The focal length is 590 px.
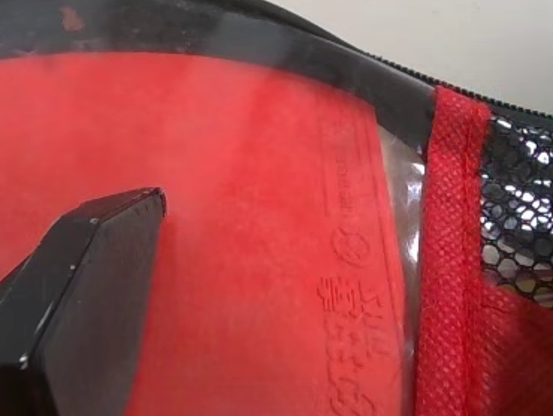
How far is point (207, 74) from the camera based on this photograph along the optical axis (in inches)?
5.21

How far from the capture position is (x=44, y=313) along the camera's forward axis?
2.54 inches

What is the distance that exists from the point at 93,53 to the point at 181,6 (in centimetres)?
2.3

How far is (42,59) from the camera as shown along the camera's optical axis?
132 mm

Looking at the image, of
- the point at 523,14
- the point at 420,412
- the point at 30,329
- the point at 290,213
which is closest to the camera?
the point at 30,329

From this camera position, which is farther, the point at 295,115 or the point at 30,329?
the point at 295,115

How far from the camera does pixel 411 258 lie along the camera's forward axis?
0.349 ft

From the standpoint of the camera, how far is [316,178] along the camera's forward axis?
117 millimetres

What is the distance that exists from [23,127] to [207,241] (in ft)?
0.152

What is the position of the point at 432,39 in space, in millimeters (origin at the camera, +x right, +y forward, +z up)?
(46, 171, 50)

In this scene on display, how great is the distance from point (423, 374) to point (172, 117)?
2.80 inches

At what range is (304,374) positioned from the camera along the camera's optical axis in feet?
0.313

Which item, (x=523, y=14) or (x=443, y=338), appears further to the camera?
(x=523, y=14)

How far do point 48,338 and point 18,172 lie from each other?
0.204 ft

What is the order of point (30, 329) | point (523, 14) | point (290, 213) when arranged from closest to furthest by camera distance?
point (30, 329) < point (290, 213) < point (523, 14)

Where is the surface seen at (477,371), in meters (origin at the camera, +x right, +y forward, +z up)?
(0.032, 0.095, -0.026)

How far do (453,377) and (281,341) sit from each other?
28 millimetres

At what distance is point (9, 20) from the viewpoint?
13.5 cm

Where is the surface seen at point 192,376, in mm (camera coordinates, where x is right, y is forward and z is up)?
(-13, 95, -26)

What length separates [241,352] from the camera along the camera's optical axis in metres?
0.097

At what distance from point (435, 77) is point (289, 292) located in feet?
0.276

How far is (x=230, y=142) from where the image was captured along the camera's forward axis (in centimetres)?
12.2
